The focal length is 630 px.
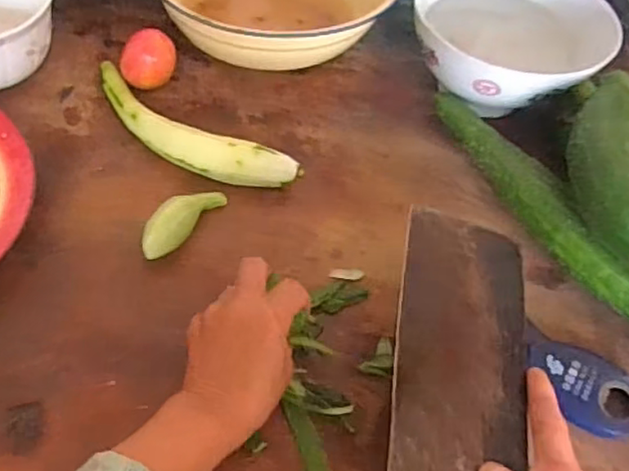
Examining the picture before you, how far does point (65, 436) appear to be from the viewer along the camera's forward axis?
1.361 feet

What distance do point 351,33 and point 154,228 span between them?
0.290 meters

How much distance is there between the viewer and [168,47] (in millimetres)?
580

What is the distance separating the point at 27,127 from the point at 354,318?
338 millimetres

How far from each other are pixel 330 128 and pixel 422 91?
4.31 inches

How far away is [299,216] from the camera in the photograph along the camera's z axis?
0.553m

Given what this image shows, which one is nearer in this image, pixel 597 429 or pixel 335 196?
pixel 597 429

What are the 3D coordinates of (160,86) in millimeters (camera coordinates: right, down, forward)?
(-148, -141, 595)

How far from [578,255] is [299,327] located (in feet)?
0.759

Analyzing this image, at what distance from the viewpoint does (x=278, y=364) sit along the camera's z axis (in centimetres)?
41.1

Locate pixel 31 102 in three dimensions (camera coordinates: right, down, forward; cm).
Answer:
(-26.7, -12.6, 57.0)

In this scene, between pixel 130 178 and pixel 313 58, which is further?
pixel 313 58

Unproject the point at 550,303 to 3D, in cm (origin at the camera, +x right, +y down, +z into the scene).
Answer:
(18.4, 5.7, 55.0)

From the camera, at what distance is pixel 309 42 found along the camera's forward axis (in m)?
0.641

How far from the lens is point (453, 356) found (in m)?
0.433

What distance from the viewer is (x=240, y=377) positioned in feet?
1.284

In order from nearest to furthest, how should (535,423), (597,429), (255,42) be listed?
1. (535,423)
2. (597,429)
3. (255,42)

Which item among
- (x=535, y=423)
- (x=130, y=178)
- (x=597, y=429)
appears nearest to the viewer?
(x=535, y=423)

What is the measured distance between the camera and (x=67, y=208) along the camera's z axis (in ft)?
1.686

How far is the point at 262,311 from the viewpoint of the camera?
409mm

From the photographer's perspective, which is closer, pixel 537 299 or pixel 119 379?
pixel 119 379

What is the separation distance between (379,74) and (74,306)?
386 mm

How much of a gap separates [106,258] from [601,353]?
392 mm
